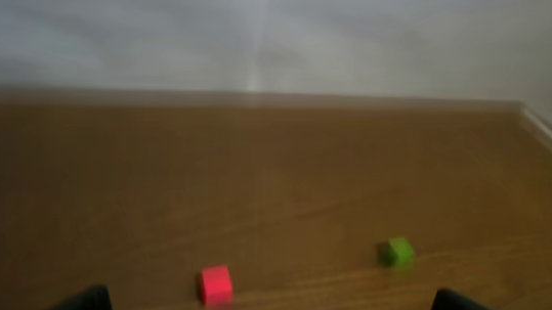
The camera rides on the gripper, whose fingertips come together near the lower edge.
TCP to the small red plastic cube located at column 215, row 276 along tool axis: 0.179 m.
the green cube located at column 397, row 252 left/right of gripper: Right.
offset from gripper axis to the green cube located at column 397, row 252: Right 0.144 m, down 0.181 m.
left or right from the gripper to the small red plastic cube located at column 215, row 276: Left.
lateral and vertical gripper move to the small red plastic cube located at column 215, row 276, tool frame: Left 0.062 m, down 0.154 m.
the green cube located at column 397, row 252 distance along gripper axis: 0.265 m.
